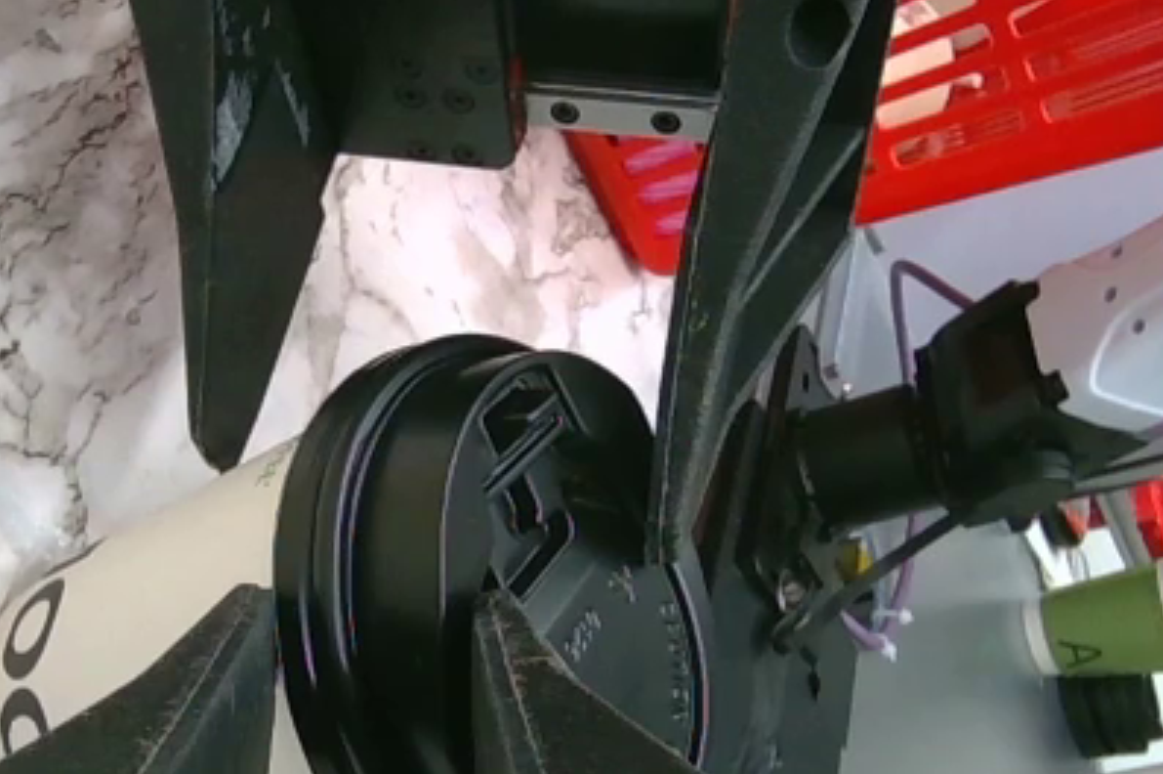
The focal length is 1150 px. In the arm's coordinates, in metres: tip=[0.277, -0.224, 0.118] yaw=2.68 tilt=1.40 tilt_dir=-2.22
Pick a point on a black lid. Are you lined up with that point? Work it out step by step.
Black lid: pixel (478, 461)
Where the gripper would land if it went straight down: (368, 621)
Error right in the image: about 0.007 m
Error up in the image: about 0.021 m
Image right, in the arm's axes = (cos(yaw), sin(yaw)) = (cos(2.68), sin(2.68)) = (-0.895, 0.445)
Image up, in the arm's axes = (-sin(yaw), cos(yaw)) = (-0.445, -0.895)
Move = error right * image right + error up * image up = 0.007 * (-0.895, 0.445) + 0.021 * (-0.445, -0.895) = (-0.016, -0.016) m
Target = tip + move = (0.277, -0.224) + (-0.016, -0.016) = (0.261, -0.240) m
Length of the move = sqrt((-0.016)^2 + (-0.016)^2) = 0.023 m
Lined up (within 0.02 m)? 0.023 >= 0.02, so no
